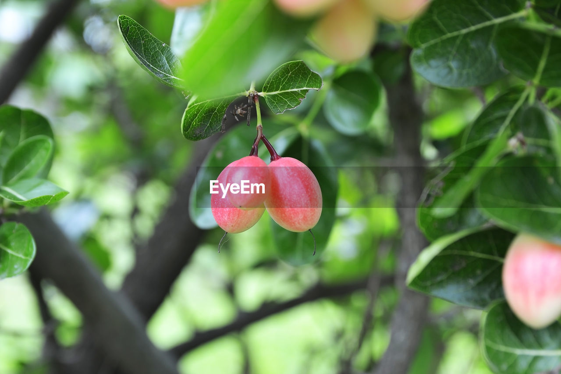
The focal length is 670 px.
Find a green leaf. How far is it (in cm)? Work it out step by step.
Position in the image: (480, 165)
Endpoints: (440, 217), (529, 90)
Size in the image = sqrt((529 - 440)**2 + (217 - 90)**2) = 155 px
Actual size ~ 5.7 cm
Depth = focal length * actual size / size in the image = 670 * 5.7 / 155 = 24.6 cm
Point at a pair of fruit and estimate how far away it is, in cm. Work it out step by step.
Position in the image: (275, 196)
Endpoints: (210, 198), (320, 192)
Size in the image = sqrt((320 - 210)**2 + (198 - 192)**2) = 110 px
Actual size ~ 3.0 cm
Depth = focal length * actual size / size in the image = 670 * 3.0 / 110 = 18.3 cm
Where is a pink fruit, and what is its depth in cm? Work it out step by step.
Position in the image: (293, 195)
Endpoints: (284, 157), (302, 231)
Size in the image = sqrt((302 - 284)**2 + (231 - 157)**2) = 76 px
Actual size ~ 2.1 cm
Depth = focal length * actual size / size in the image = 670 * 2.1 / 76 = 18.5 cm
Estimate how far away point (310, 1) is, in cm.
15.3
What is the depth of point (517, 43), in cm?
23.7
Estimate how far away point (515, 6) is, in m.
0.238
